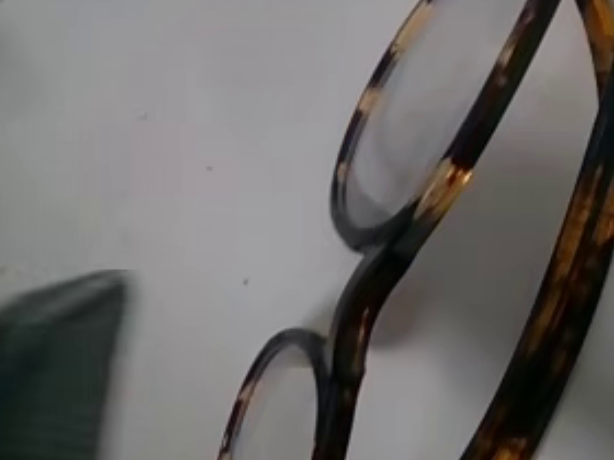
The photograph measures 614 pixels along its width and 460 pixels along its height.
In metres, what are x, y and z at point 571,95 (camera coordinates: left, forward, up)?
(-0.038, 0.123, 0.019)

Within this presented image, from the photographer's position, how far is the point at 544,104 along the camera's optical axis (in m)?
0.12

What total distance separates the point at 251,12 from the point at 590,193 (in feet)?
0.27

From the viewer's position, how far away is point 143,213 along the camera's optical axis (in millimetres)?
176

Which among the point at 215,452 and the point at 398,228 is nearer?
the point at 398,228

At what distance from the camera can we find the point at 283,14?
6.42 inches

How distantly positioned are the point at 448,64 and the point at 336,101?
23mm

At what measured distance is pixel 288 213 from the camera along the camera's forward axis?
0.15 meters

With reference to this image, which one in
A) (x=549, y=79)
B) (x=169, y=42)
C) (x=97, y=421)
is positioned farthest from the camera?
(x=169, y=42)

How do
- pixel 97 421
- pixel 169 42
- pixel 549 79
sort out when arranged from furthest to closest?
pixel 169 42
pixel 549 79
pixel 97 421

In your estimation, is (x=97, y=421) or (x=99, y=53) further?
(x=99, y=53)

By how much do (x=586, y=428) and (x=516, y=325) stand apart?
0.056 feet

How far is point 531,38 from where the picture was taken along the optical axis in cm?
10.1

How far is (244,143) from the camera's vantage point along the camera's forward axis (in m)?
0.16

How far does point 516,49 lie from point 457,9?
0.04m

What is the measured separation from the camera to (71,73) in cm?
20.1

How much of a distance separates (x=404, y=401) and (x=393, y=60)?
0.06m

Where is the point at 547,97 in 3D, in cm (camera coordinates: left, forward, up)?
(-3.5, 12.5, 1.9)

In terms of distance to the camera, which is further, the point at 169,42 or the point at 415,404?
the point at 169,42

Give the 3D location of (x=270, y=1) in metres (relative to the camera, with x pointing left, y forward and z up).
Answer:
(0.007, 0.166, 0.044)

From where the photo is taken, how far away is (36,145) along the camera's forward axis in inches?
8.01

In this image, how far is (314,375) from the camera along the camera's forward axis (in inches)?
5.48

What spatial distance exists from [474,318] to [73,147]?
0.354ft
